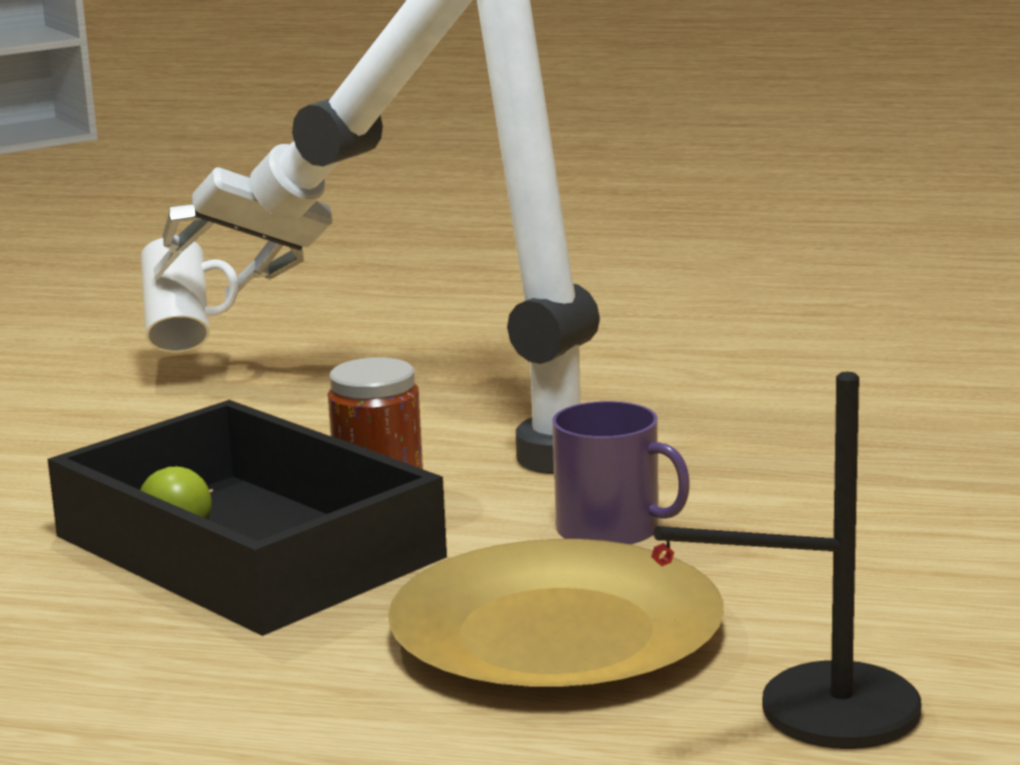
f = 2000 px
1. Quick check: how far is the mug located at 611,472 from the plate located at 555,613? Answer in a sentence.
Measured point to point, the mug located at 611,472 and the plate located at 555,613 are 0.16m apart.
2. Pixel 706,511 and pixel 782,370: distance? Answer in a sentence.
Pixel 706,511 and pixel 782,370 sit about 0.39m from each other.
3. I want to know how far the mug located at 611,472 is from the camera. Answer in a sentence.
Measured from the camera, the mug located at 611,472 is 1.70m away.
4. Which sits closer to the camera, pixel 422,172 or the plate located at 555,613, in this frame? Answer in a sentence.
For pixel 422,172 versus the plate located at 555,613, closer to the camera is the plate located at 555,613.
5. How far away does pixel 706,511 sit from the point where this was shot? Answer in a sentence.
The range from the camera to pixel 706,511 is 1.79m.
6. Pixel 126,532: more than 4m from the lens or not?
no
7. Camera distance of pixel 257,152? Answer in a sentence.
The z-distance from the camera to pixel 257,152 is 3.25m.
